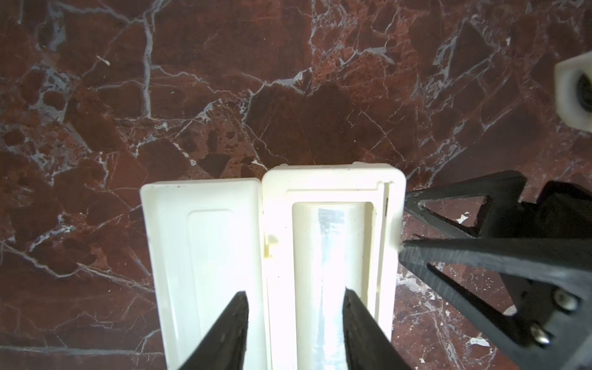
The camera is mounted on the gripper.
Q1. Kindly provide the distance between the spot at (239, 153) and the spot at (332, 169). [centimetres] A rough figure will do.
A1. 11 centimetres

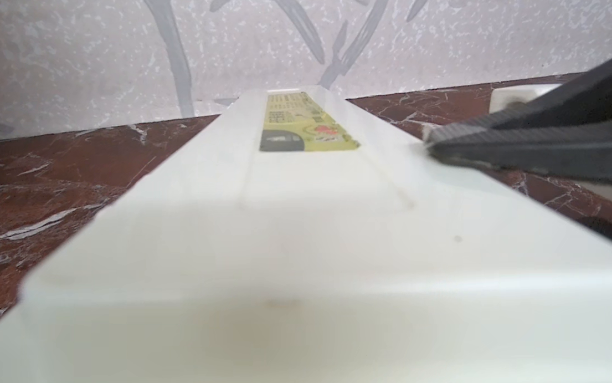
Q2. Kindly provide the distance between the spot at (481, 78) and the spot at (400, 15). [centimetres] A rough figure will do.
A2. 18 centimetres

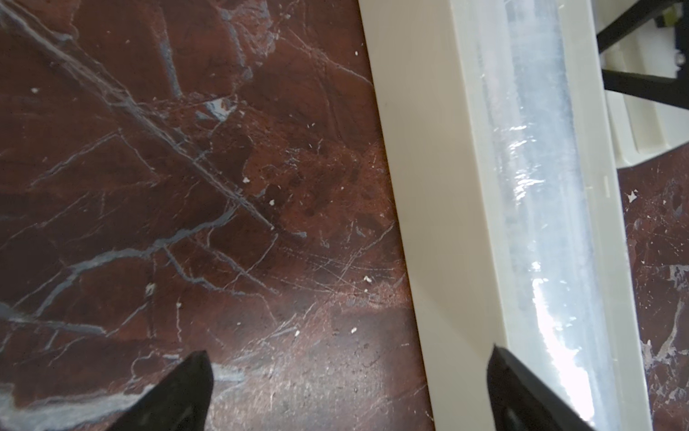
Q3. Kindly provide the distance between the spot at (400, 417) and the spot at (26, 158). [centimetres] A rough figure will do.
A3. 21 centimetres

